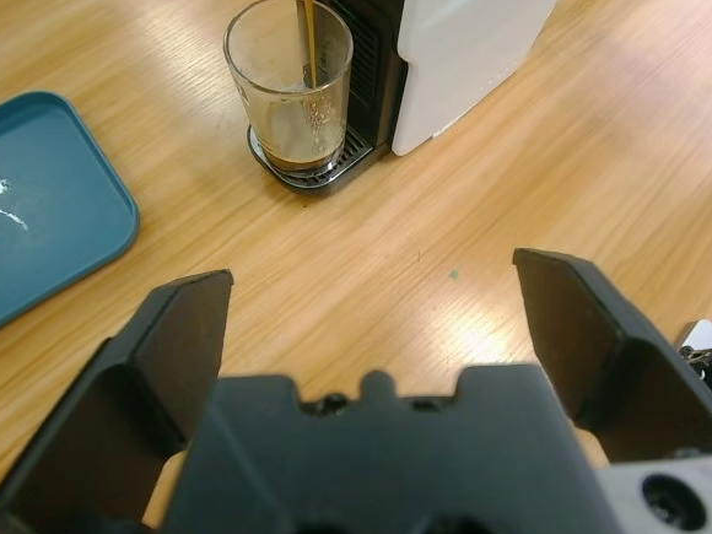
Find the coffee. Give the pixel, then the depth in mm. (298, 163), 270 mm
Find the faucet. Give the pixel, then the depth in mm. Not in this picture.
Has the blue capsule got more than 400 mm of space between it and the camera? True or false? No blue capsule in view.
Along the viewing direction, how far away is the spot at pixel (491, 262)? 300 mm.
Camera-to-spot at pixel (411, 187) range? 319 mm.
